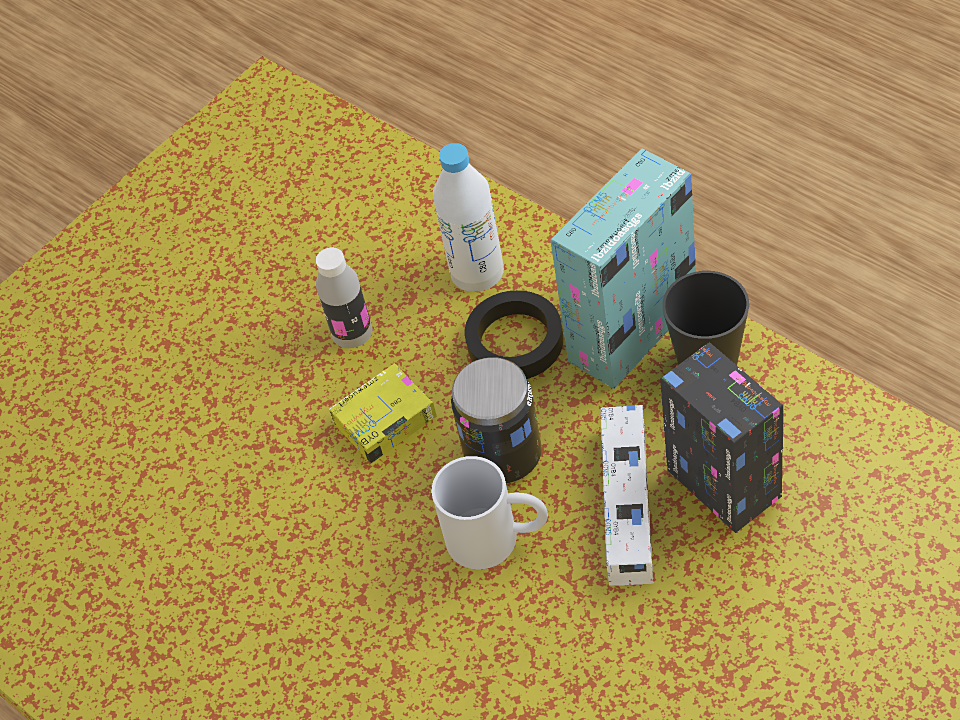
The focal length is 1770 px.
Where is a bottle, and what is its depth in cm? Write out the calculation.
Position in the image: (467, 222)
Edges: (439, 222), (493, 211)
Apparent size = √((493 − 439)² + (222 − 211)²) = 55 px
Actual size ≈ 5.9 cm
Depth = focal length × actual size / apparent size = 1770 × 5.9 / 55 = 189.9 cm
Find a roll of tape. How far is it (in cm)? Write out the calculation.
Position in the image: (513, 307)
Edges: (469, 316), (562, 345)
Apparent size = √((562 − 469)² + (345 − 316)²) = 97 px
Actual size ≈ 11.1 cm
Depth = focal length × actual size / apparent size = 1770 × 11.1 / 97 = 202.5 cm
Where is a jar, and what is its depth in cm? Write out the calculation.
Position in the image: (497, 416)
Edges: (481, 359), (512, 481)
Apparent size = √((512 − 481)² + (481 − 359)²) = 126 px
Actual size ≈ 13.4 cm
Depth = focal length × actual size / apparent size = 1770 × 13.4 / 126 = 188.2 cm
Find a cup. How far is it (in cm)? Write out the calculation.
Position in the image: (706, 313)
Edges: (665, 318), (746, 318)
Apparent size = 746 − 665 = 81 px
Actual size ≈ 8.3 cm
Depth = focal length × actual size / apparent size = 1770 × 8.3 / 81 = 181.4 cm
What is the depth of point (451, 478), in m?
1.748
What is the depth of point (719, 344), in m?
1.788
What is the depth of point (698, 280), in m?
1.833
